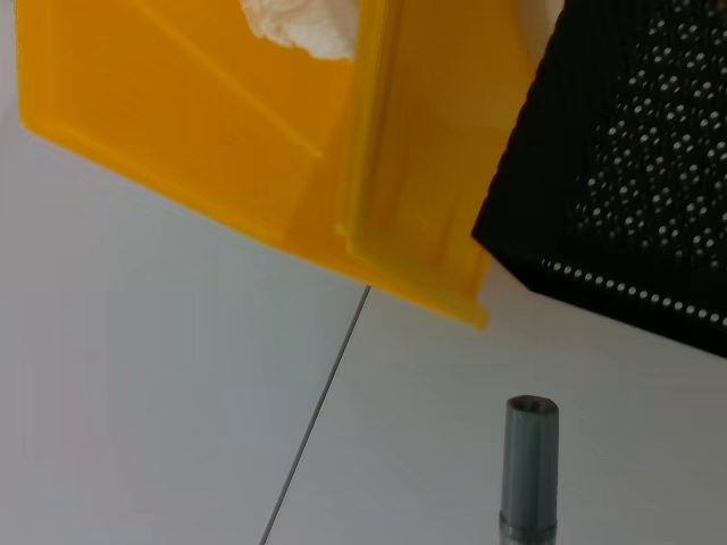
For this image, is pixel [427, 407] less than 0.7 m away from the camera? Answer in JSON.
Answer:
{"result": true}
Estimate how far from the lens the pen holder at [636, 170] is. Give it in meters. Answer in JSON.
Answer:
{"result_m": 0.147}
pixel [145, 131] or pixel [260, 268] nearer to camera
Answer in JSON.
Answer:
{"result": "pixel [145, 131]"}
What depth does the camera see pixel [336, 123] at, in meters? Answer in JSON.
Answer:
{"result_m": 0.405}
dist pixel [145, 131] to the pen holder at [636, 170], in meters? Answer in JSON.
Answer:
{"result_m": 0.208}
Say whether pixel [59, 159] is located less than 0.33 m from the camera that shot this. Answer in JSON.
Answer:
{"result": false}
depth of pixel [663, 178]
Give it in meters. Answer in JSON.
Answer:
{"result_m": 0.144}
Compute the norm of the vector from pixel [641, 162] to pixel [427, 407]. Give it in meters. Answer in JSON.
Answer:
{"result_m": 0.286}
